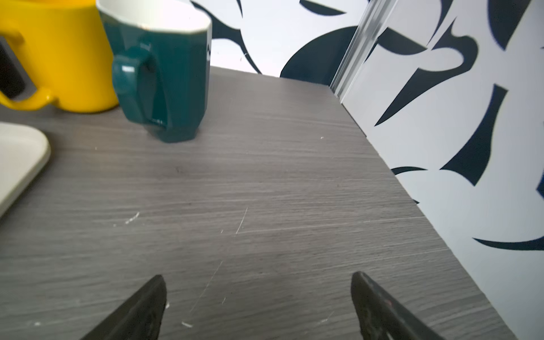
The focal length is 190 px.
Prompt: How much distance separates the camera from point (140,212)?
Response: 16.4 cm

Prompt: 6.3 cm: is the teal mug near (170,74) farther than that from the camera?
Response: Yes

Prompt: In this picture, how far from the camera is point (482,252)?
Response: 24.1 cm

